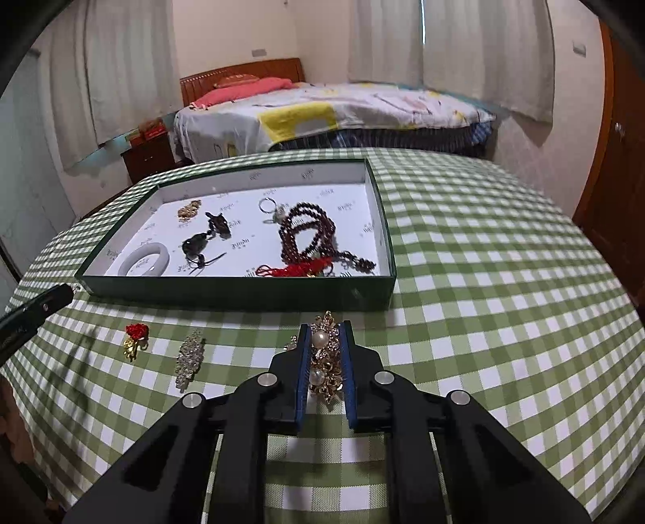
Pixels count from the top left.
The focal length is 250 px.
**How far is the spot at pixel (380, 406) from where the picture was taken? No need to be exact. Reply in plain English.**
The spot at pixel (380, 406) appears at a camera distance of 68 millimeters.

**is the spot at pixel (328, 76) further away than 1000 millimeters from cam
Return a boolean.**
true

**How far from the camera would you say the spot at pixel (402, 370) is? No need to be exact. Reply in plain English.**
The camera sees the spot at pixel (402, 370) at a depth of 136 millimeters.

